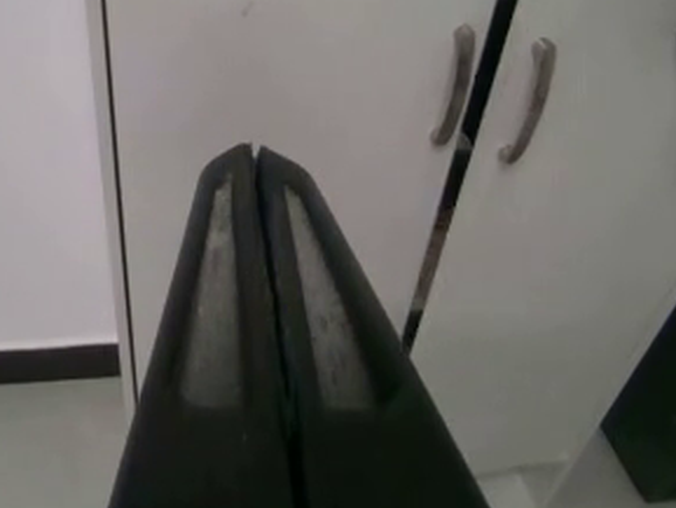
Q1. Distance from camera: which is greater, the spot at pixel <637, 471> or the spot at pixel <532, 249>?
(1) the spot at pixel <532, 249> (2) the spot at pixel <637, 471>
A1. (2) the spot at pixel <637, 471>

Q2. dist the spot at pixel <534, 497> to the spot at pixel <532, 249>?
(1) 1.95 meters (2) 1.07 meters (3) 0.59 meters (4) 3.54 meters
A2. (3) 0.59 meters

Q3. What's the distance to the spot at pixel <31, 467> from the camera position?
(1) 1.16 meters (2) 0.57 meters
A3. (1) 1.16 meters

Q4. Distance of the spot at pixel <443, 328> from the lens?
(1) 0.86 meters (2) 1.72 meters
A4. (1) 0.86 meters

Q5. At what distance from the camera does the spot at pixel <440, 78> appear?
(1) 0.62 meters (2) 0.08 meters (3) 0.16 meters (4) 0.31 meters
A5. (1) 0.62 meters

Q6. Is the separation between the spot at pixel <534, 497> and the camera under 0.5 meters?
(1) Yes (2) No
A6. (2) No

